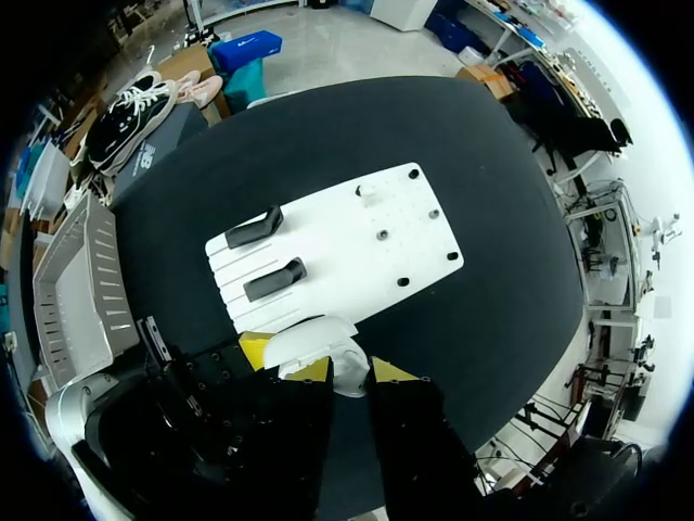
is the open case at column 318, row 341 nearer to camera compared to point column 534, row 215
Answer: yep
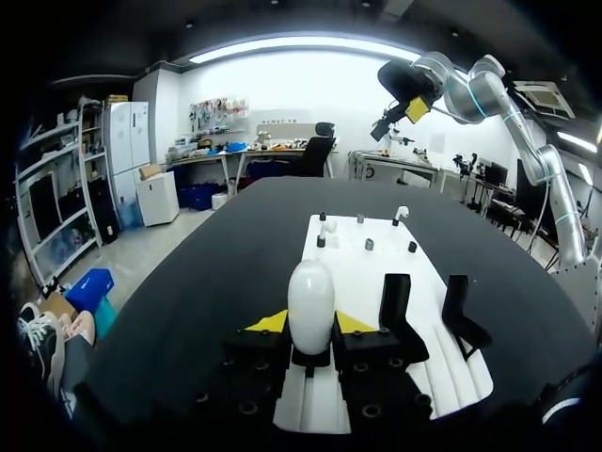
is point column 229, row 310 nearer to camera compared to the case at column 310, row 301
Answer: nope
